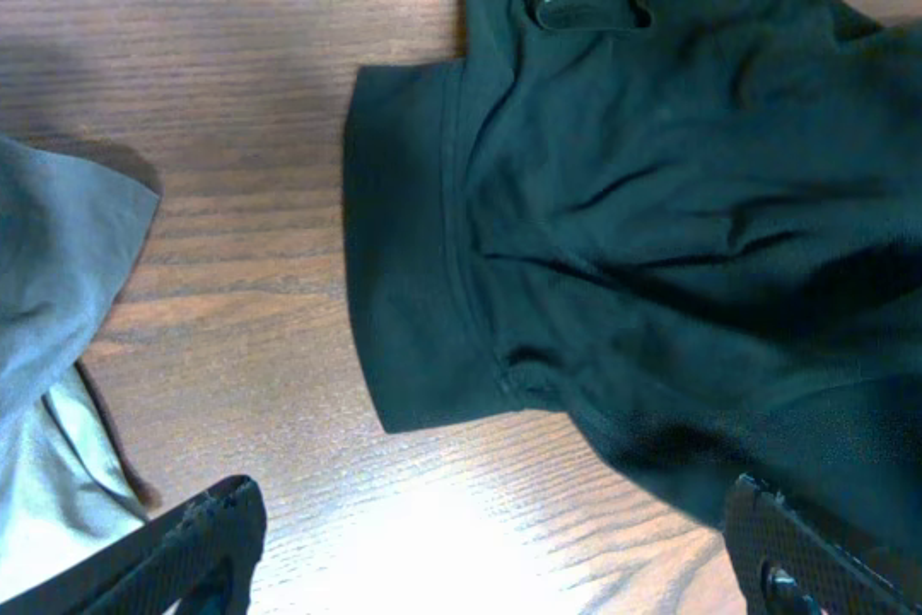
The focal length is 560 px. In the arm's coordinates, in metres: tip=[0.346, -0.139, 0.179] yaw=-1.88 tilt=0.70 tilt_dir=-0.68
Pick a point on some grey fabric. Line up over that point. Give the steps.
Grey fabric: at (46, 214)
Spot straight below the gripper: (381, 444)
Error right in the image ≈ -0.135 m
Error up in the image ≈ 0.088 m
Image right, in the arm's axes = (cos(yaw), sin(yaw)) = (cos(-1.88), sin(-1.88)) = (-0.304, -0.953)
Image up, in the arm's axes = (-sin(yaw), cos(yaw)) = (0.953, -0.304)
Move = error right * image right + error up * image up = -0.135 * (-0.304, -0.953) + 0.088 * (0.953, -0.304) = (0.125, 0.102) m
Goal = tip + move = (0.346, -0.139) + (0.125, 0.102) = (0.471, -0.037) m
Length of the move = sqrt(0.125^2 + 0.102^2) = 0.161 m
Already lined up (within 0.02 m)? 0.161 >= 0.02, so no
